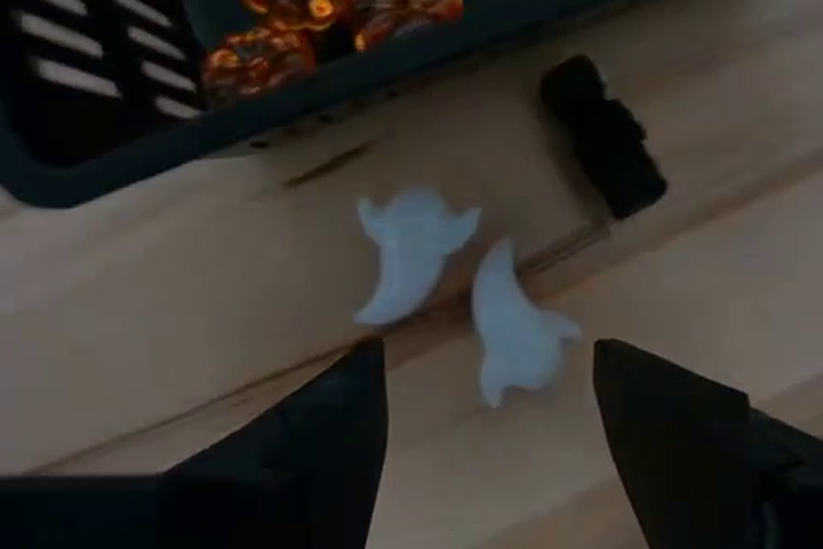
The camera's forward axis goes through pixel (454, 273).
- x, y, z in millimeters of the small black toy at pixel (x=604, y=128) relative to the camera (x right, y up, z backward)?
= (30, 29, -109)
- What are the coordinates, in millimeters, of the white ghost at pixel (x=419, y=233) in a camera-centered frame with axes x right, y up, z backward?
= (-7, 8, -112)
